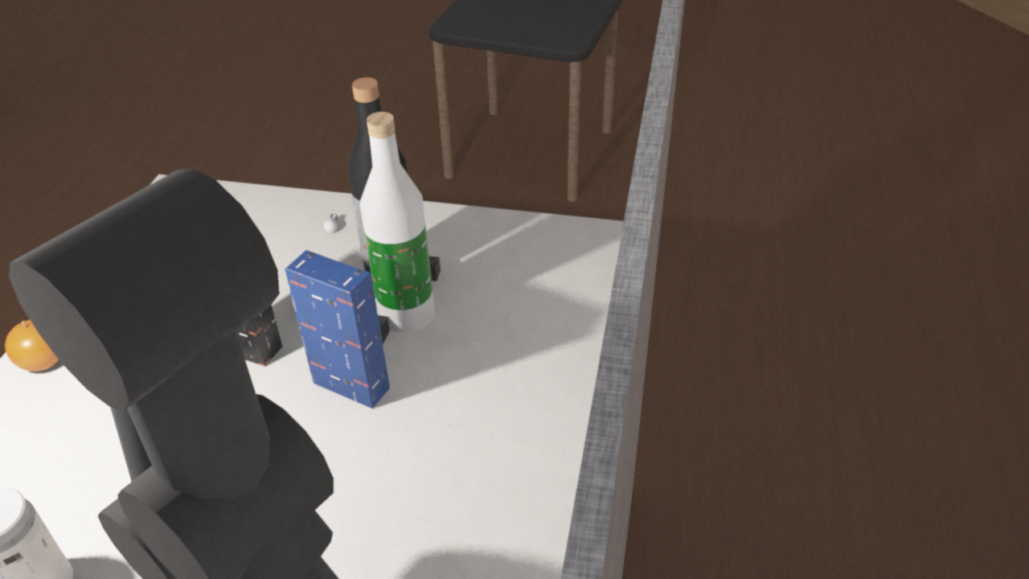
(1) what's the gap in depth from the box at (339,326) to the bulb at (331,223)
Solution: My estimate is 33 centimetres.
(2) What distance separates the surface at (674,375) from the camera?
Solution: Roughly 207 centimetres from the viewpoint.
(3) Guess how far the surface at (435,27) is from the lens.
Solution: Looks like 240 centimetres.
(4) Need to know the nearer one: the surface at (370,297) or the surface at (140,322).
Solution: That's the surface at (140,322).
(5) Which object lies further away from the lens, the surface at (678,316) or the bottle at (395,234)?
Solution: The surface at (678,316) is further away.
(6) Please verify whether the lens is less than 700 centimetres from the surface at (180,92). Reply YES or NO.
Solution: YES
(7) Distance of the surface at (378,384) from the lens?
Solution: The camera is 110 centimetres from the surface at (378,384).
